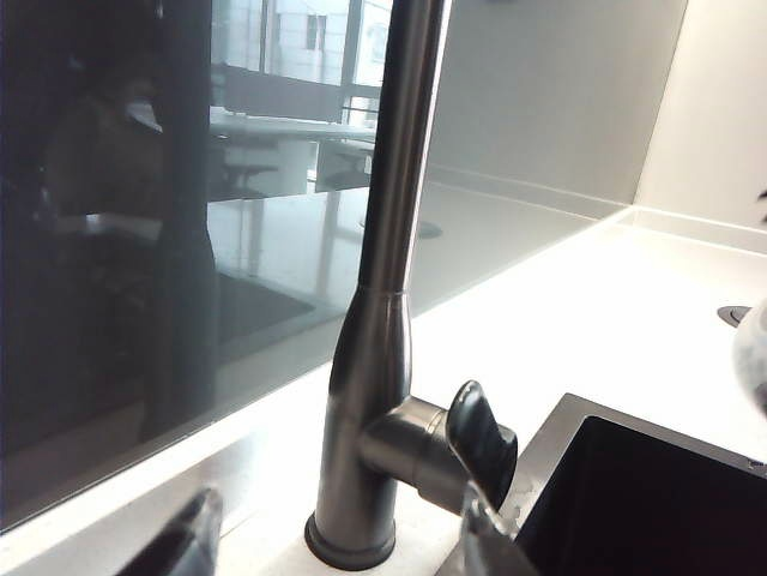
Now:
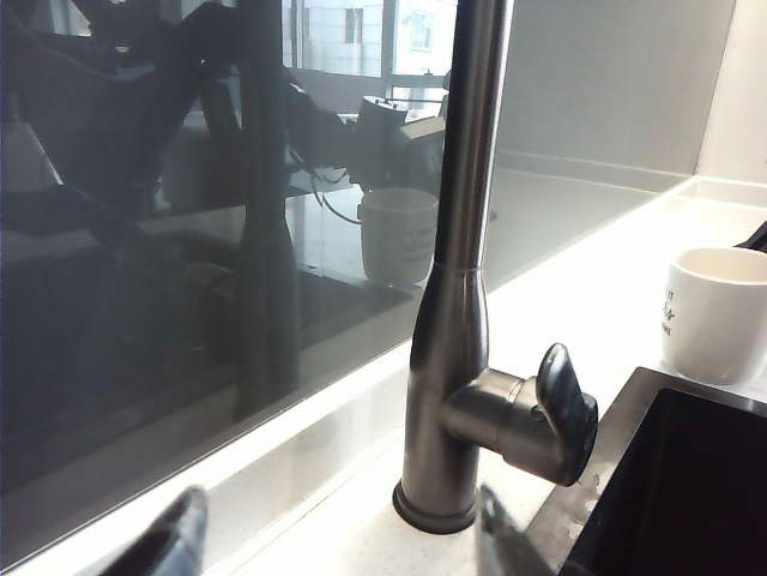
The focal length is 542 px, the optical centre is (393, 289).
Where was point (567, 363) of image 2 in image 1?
[481, 401]
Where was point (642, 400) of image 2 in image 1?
[568, 428]
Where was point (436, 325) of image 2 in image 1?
[356, 350]
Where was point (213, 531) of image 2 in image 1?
[95, 569]
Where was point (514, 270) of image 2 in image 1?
[452, 290]
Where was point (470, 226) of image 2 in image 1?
[395, 248]
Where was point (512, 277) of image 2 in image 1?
[449, 297]
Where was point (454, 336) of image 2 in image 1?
[375, 362]
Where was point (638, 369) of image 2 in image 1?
[566, 395]
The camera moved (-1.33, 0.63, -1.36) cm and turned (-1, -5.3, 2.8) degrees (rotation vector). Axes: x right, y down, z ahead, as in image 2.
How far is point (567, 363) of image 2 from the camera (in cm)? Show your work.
Same point in image 1: (481, 401)
Lens distortion: small
Corrected for the turn = (481, 401) rotated by (1, 5.3, -2.8) degrees = (538, 388)
Disparity in x = 538 − 567 = -29 px
Pixels from centre = 538 − 393 = 145 px
Depth = (focal length × move right − pixels from centre × move ahead) / disparity = (542 × (-1.33) − 145 × (-1.36)) / (-29) = (-720.86 − (-197.2)) / (-29) = -523.66 / (-29) = 18.1 cm
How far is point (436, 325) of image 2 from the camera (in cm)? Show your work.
Same point in image 1: (356, 350)
Lens distortion: small
Corrected for the turn = (356, 350) rotated by (1, 5.3, -2.8) degrees = (409, 341)
Disparity in x = 409 − 436 = -27 px
Pixels from centre = 409 − 393 = 16 px
Depth = (focal length × move right − pixels from centre × move ahead) / disparity = (542 × (-1.33) − 16 × (-1.36)) / (-27) = (-720.86 − (-21.76)) / (-27) = -699.1 / (-27) = 25.9 cm
